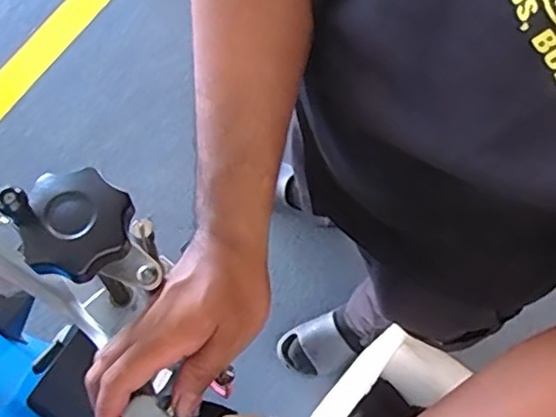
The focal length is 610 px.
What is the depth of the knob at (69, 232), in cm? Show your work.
Edges: (18, 227), (129, 227)
True size ≈ 6.7 cm
Size in pixels = 129 − 18 = 111 px
Depth = focal length × true size ÷ size in pixels = 610 × 6.7 ÷ 111 = 36.8 cm
